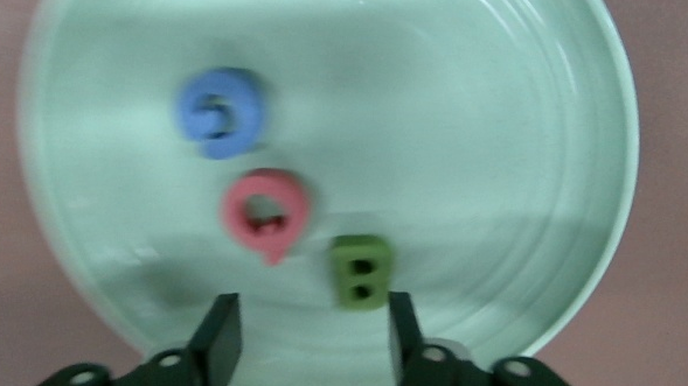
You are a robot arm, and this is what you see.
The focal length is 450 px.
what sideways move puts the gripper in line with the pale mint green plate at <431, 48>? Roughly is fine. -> right: 40 mm
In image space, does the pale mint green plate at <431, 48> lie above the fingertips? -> yes
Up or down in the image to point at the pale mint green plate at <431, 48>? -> up
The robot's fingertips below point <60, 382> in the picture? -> no
